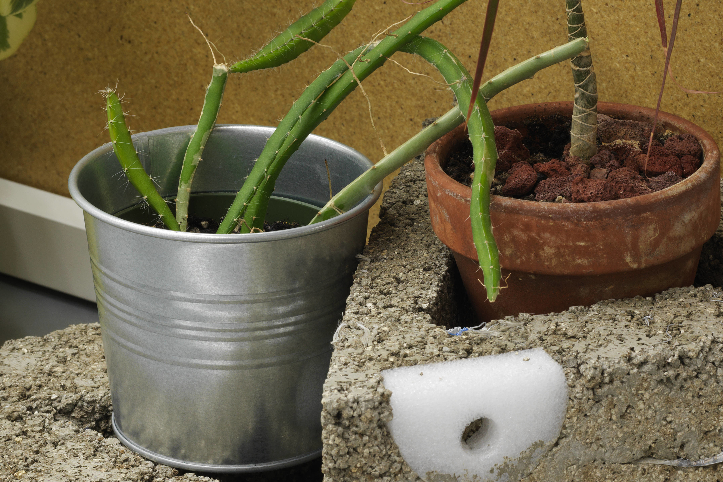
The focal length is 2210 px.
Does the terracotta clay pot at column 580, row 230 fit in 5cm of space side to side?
Nope.
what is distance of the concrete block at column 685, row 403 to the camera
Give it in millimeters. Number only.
858
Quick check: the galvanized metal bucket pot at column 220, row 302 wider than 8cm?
Yep.
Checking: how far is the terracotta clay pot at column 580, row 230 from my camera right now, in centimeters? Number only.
87.8
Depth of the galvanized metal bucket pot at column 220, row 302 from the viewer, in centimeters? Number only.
92.6
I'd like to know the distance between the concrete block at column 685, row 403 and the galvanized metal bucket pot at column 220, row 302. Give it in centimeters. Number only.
20.2
